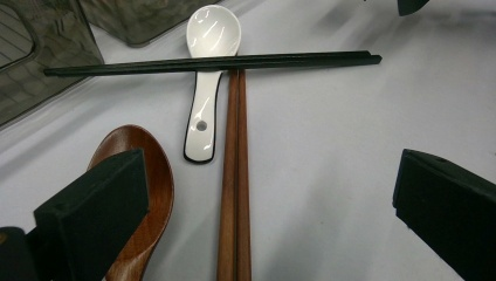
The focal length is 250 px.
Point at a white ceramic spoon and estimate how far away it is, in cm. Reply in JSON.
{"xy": [214, 27], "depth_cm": 20.1}
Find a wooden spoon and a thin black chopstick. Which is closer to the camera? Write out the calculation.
Wooden spoon: pixel (128, 137), depth: about 13.1 cm
Thin black chopstick: pixel (358, 57), depth: about 21.1 cm
Depths: 13.1 < 21.1
Closer to the camera: wooden spoon
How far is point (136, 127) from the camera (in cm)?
13.4
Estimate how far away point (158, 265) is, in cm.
11.3
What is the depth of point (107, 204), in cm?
6.3
